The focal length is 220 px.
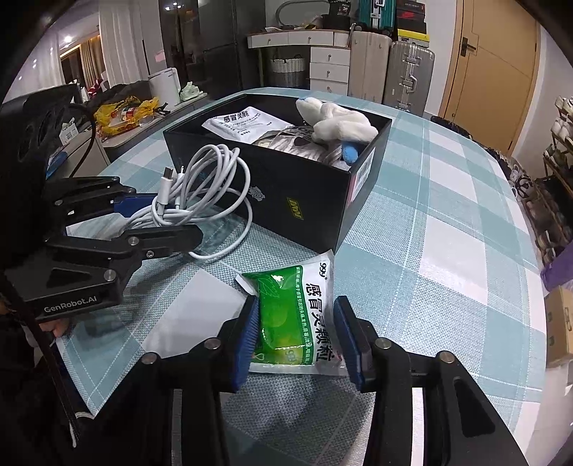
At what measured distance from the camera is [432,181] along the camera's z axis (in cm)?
22.8

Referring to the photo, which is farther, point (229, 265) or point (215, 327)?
point (229, 265)

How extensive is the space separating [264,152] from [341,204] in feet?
0.175

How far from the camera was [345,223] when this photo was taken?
0.142m

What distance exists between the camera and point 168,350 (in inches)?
4.53

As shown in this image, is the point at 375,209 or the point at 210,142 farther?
the point at 375,209

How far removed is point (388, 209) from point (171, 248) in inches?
7.17

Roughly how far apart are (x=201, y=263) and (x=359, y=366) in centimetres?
13.3

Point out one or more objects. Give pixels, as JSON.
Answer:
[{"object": "cable", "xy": [215, 172]}]

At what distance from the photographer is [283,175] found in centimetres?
12.4

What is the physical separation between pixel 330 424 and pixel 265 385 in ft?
0.143

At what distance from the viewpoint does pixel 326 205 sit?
0.408 ft

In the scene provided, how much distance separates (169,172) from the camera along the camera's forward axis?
116 millimetres

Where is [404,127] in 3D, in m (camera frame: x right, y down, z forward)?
(0.204, -0.232, 0.337)

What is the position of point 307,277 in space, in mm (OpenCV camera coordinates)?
(6, 18, 135)

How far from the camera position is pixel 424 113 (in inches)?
62.49

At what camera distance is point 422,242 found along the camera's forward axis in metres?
0.169
